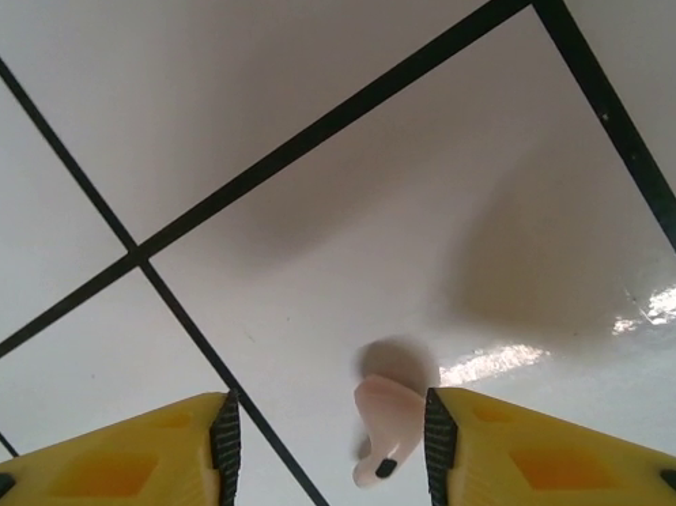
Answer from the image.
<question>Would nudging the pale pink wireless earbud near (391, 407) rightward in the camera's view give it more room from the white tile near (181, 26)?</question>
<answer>yes</answer>
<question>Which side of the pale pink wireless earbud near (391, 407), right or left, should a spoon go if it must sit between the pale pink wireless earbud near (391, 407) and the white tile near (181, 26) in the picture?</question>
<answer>left</answer>
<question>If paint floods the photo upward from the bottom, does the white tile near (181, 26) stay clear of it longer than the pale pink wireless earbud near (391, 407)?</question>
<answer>yes</answer>
